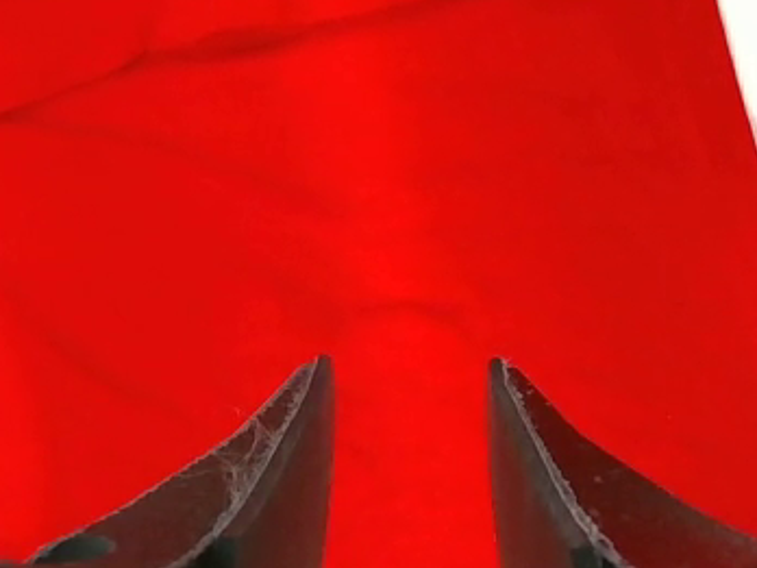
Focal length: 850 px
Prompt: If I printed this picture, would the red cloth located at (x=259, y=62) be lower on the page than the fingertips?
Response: no

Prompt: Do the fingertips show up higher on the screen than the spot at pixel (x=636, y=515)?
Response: yes

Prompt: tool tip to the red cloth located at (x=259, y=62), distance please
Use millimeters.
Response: ~202 mm

